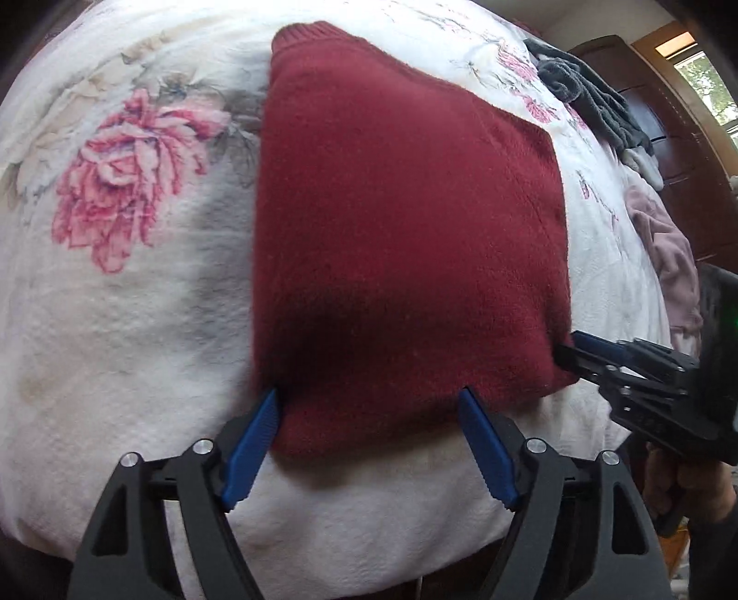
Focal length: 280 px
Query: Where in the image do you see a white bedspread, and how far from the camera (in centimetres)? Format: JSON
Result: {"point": [129, 332], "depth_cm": 8.3}
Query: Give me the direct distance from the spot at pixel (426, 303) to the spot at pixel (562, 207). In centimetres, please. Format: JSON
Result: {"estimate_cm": 16.1}
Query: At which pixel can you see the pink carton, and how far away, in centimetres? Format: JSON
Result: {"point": null, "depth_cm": null}
